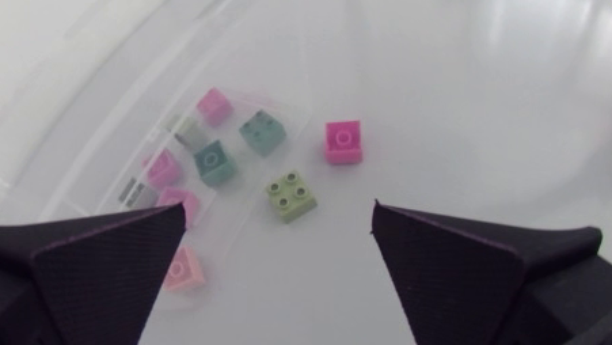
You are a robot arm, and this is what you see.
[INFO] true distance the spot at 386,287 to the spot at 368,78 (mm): 211
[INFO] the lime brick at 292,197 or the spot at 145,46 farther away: spot at 145,46
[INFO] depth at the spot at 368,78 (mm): 314
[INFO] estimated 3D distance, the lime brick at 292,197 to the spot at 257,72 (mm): 182
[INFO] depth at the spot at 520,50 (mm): 289
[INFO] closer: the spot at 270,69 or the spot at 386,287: spot at 386,287
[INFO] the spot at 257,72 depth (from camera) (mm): 353
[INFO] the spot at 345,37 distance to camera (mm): 353
